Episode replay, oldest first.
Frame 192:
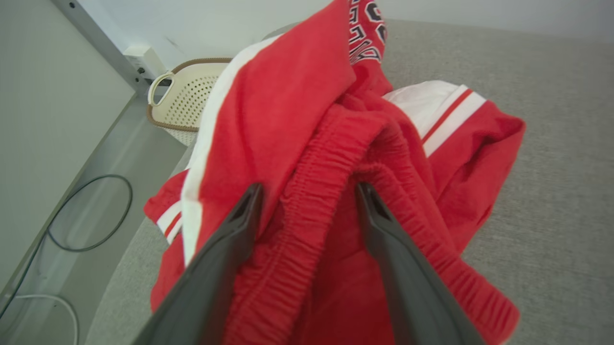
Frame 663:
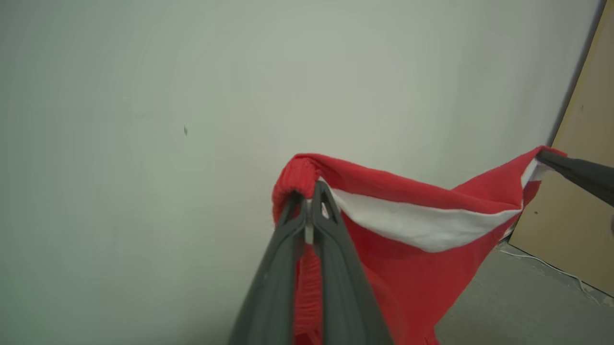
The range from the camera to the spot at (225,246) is 332 millimetres.
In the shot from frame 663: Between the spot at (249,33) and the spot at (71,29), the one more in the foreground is the spot at (71,29).
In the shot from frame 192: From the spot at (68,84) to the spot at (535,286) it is 774 millimetres.
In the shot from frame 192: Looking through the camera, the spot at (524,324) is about 104 millimetres away.
